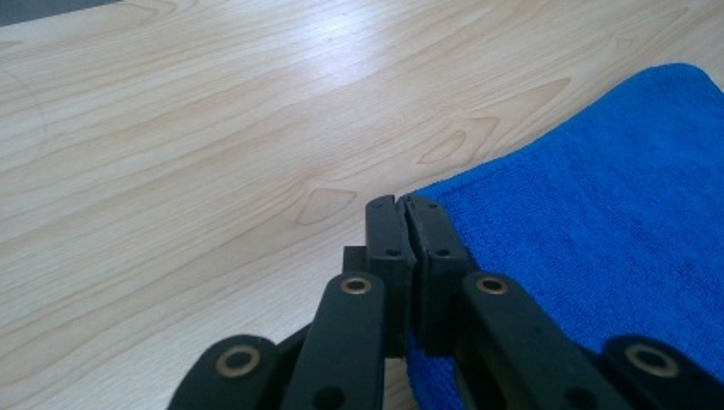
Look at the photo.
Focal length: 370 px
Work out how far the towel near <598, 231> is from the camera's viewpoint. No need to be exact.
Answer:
Roughly 179 mm.
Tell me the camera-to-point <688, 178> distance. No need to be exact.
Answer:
Roughly 201 mm.
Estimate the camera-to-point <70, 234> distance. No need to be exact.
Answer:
Roughly 147 mm.
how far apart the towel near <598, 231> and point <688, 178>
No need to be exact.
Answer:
Roughly 74 mm.
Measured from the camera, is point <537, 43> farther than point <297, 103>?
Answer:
Yes.
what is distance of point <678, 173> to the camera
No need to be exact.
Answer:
Roughly 203 mm.
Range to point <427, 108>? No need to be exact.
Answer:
Roughly 210 mm.
